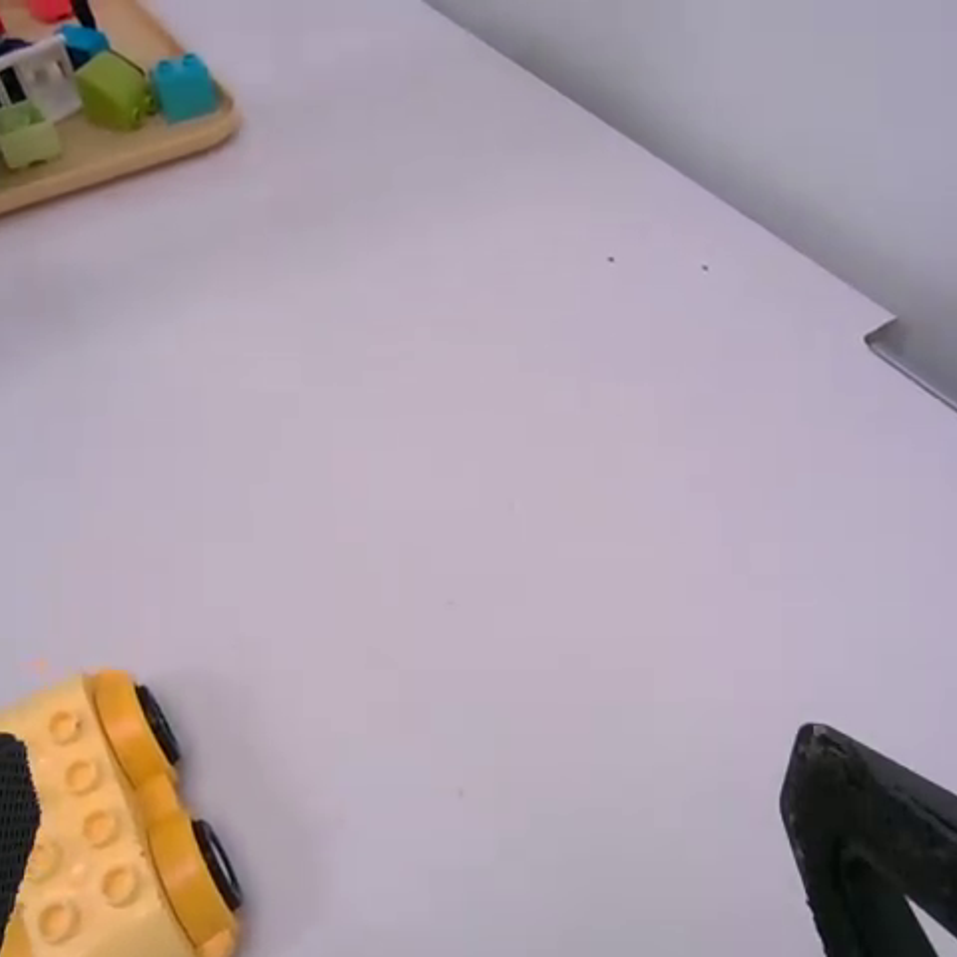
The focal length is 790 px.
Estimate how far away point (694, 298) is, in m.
0.388
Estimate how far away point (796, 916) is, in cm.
22.5
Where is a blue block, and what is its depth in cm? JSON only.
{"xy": [184, 88], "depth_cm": 47.1}
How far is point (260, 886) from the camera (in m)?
0.231
